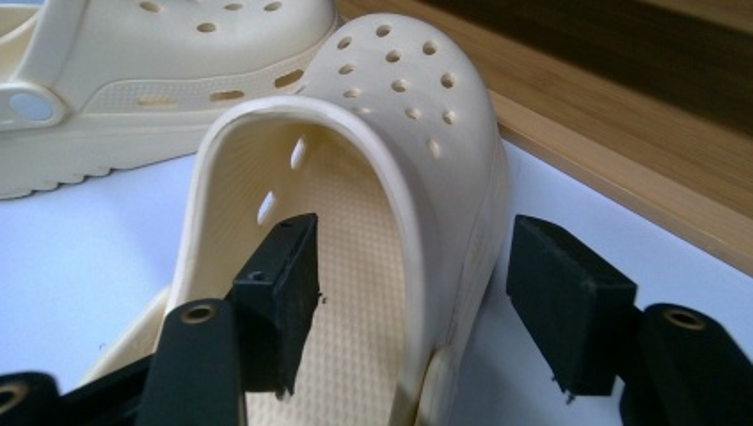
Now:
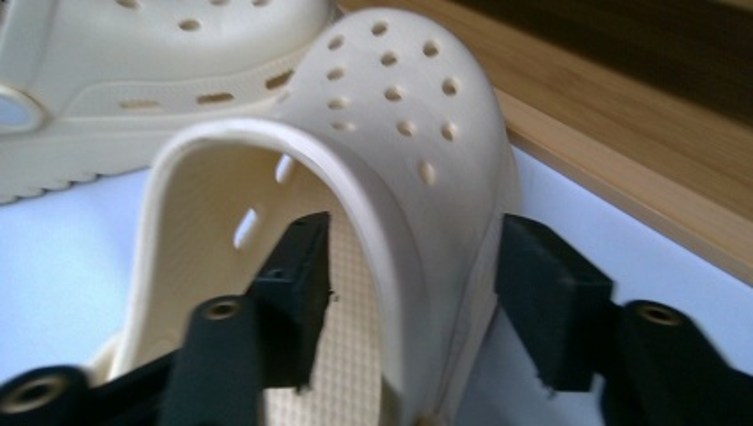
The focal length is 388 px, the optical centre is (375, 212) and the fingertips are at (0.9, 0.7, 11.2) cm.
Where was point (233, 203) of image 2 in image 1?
[257, 182]
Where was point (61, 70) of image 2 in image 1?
[86, 68]
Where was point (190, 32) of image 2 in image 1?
[207, 34]
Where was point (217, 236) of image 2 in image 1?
[245, 211]
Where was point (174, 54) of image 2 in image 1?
[192, 54]
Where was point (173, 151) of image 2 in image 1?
[224, 124]
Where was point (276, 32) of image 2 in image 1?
[285, 35]
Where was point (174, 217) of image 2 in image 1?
[217, 187]
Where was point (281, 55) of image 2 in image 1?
[290, 56]
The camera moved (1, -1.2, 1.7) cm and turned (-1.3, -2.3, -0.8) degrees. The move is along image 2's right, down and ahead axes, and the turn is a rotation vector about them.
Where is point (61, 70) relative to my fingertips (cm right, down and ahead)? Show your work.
In image 1: (86, 68)
Lens distortion: small
Corrected for the turn = (86, 68) rotated by (1.3, 2.3, 0.8) degrees = (109, 58)
Disparity in x = 109 − 61 = 48 px
Pixels from centre = 109 − 375 = -266 px
Depth = (focal length × move right − pixels from centre × move ahead) ÷ disparity = (388 × 1 − (-266) × 1.7) ÷ 48 = (388 − (-452.2)) ÷ 48 = 840.2 ÷ 48 = 17.5 cm
Right of the camera ≈ -14.4 cm
Down from the camera ≈ -6.5 cm
From the fingertips = (right, down, depth) − fingertips = (-14.4, -6.5, 17.5) − (0.9, 0.7, 11.2) = (-15.3, -7.2, 6.3) cm
If I closed now, would that point be between the fingertips? no
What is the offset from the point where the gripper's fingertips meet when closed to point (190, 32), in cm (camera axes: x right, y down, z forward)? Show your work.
In image 1: (207, 34)
Lens distortion: small
Corrected for the turn = (207, 34) rotated by (1.3, 2.3, 0.8) degrees = (226, 24)
Disparity in x = 226 − 190 = 36 px
Pixels from centre = 226 − 375 = -149 px
Depth = (focal length × move right − pixels from centre × move ahead) ÷ disparity = (388 × 1 − (-149) × 1.7) ÷ 36 = (388 − (-253.3)) ÷ 36 = 641.3 ÷ 36 = 17.8 cm
Right of the camera ≈ -8.6 cm
Down from the camera ≈ -8.4 cm
From the fingertips = (right, down, depth) − fingertips = (-8.6, -8.4, 17.8) − (0.9, 0.7, 11.2) = (-9.5, -9.1, 6.6) cm
If I closed now, would that point be between the fingertips? no
